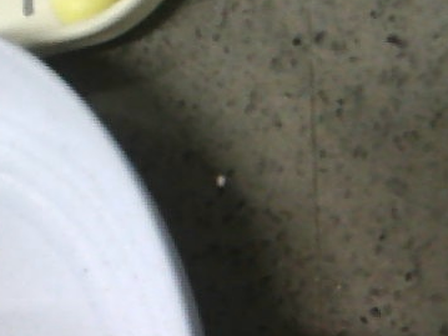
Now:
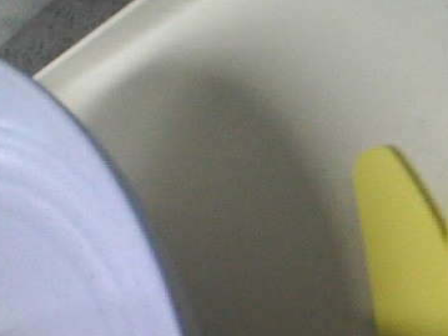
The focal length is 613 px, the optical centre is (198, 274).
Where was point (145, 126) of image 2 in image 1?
out of view
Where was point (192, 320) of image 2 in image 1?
moved
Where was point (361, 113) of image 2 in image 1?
out of view
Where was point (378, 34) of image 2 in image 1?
out of view
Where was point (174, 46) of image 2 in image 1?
out of view
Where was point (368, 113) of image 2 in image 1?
out of view
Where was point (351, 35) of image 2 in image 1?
out of view
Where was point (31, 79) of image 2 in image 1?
moved
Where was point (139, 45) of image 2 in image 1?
out of view
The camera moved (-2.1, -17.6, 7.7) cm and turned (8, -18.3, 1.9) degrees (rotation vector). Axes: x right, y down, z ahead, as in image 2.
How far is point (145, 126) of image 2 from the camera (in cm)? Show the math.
In image 1: out of view, so can't triangulate
Estimated depth ≈ 21.5 cm
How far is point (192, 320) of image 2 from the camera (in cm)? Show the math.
In image 1: it moved, so can't triangulate
Estimated depth ≈ 10.5 cm
